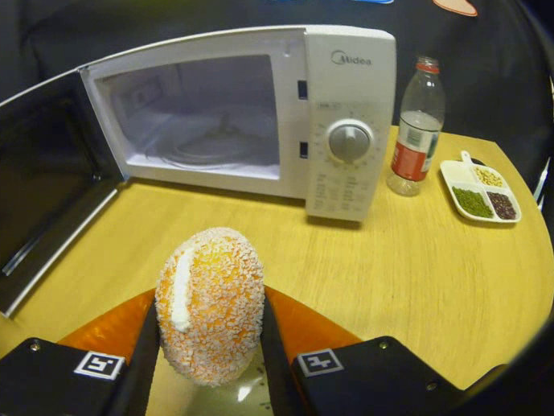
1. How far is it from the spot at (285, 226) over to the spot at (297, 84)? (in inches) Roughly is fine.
approximately 7 in
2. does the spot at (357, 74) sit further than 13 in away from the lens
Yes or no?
no
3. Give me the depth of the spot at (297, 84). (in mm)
approximately 221 mm
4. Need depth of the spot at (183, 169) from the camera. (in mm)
approximately 335 mm
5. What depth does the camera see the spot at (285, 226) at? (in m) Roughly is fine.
approximately 0.32 m
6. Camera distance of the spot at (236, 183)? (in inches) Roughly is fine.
approximately 13 in
